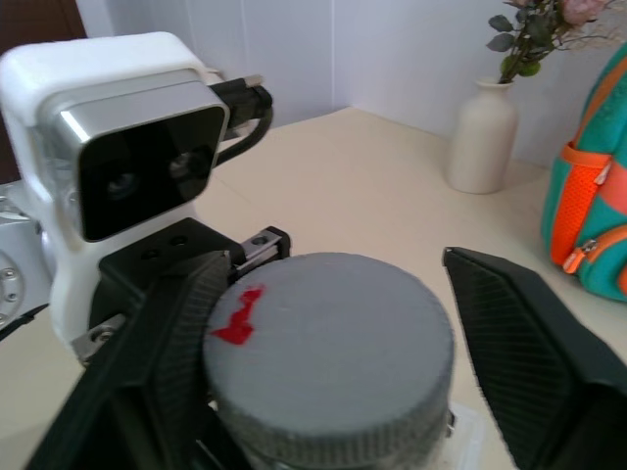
Which is closer to the camera if you compare the spot at x=498, y=84 and the spot at x=554, y=190? Use a full sentence.
Out of the spot at x=498, y=84 and the spot at x=554, y=190, closest to the camera is the spot at x=554, y=190.
If I'm looking through this camera, how far away is the lid at x=334, y=334? Use a full sentence.
The lid at x=334, y=334 is at a depth of 7.4 cm.
At what distance from the camera does the spot at x=563, y=210 appear? Use a full sentence.
The range from the camera to the spot at x=563, y=210 is 35.5 cm.
Between the spot at x=65, y=140 and the spot at x=567, y=154, how much farther out is the latter? Use a full sentence.
The range offset of the spot at x=567, y=154 beyond the spot at x=65, y=140 is 26.4 cm.
